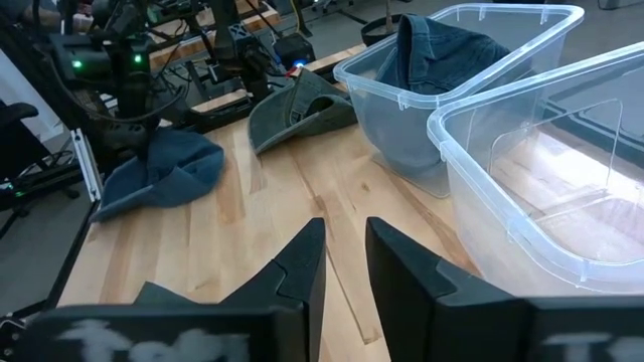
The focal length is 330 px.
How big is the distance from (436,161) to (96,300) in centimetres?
47.2

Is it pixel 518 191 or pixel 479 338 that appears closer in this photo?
pixel 479 338

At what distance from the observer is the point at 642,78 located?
30.2 cm

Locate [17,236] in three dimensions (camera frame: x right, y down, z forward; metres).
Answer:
(-2.210, 0.412, 2.362)

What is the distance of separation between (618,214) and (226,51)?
25.55 inches

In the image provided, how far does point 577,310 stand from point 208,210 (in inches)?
20.40

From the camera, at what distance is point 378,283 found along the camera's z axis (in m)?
0.090

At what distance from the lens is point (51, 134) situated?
3326 mm

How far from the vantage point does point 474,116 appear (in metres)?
0.293

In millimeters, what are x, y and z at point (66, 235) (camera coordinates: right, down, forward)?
(-1736, 380, 2216)

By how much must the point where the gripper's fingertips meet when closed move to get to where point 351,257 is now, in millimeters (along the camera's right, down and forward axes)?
(25, 70, 266)

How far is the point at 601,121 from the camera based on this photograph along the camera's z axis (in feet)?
1.267

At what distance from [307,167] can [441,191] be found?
0.214 meters

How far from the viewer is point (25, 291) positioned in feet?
6.206

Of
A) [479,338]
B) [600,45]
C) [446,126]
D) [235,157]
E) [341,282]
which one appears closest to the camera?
[479,338]

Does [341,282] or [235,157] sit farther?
[235,157]

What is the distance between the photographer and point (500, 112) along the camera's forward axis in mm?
302

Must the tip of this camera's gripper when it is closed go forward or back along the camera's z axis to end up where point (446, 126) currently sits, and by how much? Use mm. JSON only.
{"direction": "forward", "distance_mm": 171}

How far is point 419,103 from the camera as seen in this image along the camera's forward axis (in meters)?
0.305

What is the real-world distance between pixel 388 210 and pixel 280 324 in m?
0.391

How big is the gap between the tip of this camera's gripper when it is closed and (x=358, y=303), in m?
0.247

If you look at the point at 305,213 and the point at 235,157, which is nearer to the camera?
the point at 305,213

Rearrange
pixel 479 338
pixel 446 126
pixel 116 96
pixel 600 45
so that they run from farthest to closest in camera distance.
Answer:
pixel 600 45 > pixel 116 96 > pixel 446 126 > pixel 479 338

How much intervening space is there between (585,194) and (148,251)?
563 mm

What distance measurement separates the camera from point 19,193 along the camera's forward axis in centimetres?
69.8

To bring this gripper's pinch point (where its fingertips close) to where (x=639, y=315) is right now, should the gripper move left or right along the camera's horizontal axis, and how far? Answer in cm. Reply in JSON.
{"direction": "right", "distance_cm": 2.3}

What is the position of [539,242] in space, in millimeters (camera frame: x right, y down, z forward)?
(114, 32, 167)
